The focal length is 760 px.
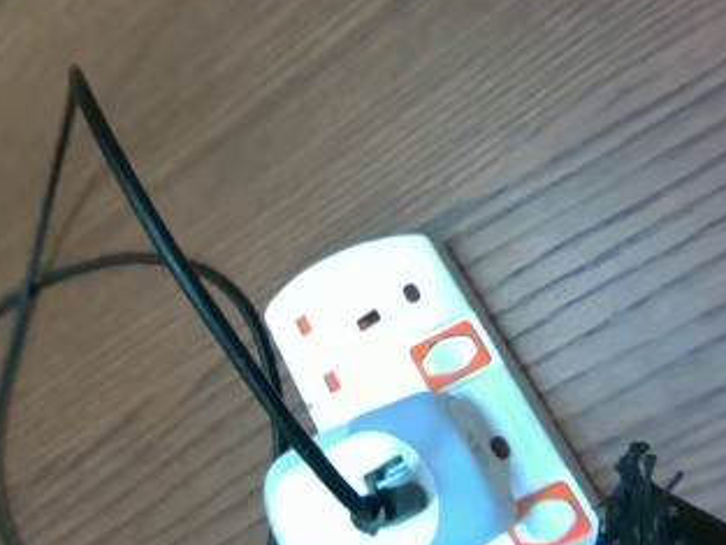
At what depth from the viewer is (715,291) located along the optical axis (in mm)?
244

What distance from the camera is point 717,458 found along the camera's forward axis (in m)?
0.239

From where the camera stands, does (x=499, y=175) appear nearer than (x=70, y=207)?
Yes

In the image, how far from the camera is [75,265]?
354 millimetres

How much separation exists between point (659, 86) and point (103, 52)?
0.256 metres

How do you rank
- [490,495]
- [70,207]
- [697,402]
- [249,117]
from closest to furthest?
[490,495]
[697,402]
[249,117]
[70,207]

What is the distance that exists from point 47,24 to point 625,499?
389mm

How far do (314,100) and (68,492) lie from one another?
8.37 inches

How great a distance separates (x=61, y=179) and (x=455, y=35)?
0.684ft

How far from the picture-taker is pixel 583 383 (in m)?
0.256

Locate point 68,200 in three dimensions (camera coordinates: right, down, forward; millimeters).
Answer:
(-149, -36, 363)

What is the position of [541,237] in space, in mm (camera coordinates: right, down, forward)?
(59, -12, 267)

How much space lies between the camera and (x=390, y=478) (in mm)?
216

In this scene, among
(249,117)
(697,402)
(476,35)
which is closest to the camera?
(697,402)

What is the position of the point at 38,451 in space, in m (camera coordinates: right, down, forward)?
(-0.158, 0.088, 0.351)

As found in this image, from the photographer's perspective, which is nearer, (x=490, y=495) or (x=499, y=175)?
(x=490, y=495)

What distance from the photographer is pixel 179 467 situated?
316 mm

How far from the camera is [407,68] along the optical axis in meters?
0.294

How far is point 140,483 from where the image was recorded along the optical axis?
0.323 metres

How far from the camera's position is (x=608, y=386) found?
253 mm

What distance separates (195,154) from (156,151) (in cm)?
2.4

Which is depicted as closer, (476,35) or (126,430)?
(476,35)

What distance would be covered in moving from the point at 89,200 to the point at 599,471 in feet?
0.829
